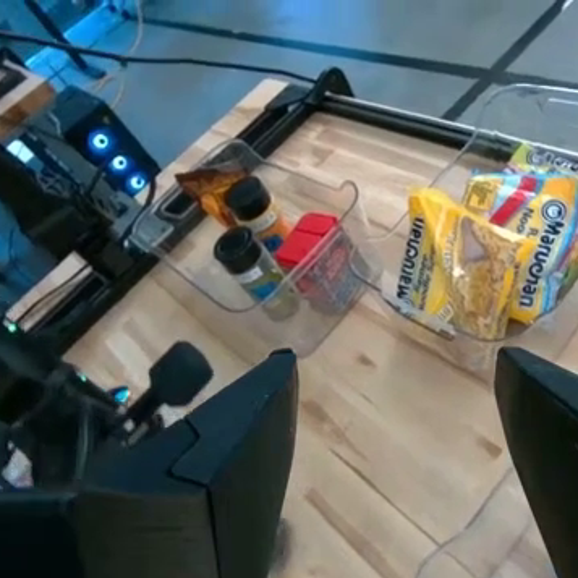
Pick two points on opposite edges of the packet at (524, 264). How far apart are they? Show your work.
Physical size ≈ 13.2 cm
Edges: (521, 175), (527, 324)
Size in the image = √((527 - 521)² + (324 - 175)²) = 149 px
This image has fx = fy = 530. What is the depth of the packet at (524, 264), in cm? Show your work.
Depth = focal length · physical size / size in the image = 530 · 13.2 / 149 = 47.0 cm
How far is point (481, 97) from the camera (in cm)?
211.2
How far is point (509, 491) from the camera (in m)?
0.39
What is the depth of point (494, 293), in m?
0.40
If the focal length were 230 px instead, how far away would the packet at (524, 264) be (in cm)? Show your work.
Depth = focal length · physical size / size in the image = 230 · 13.2 / 149 = 20.4 cm
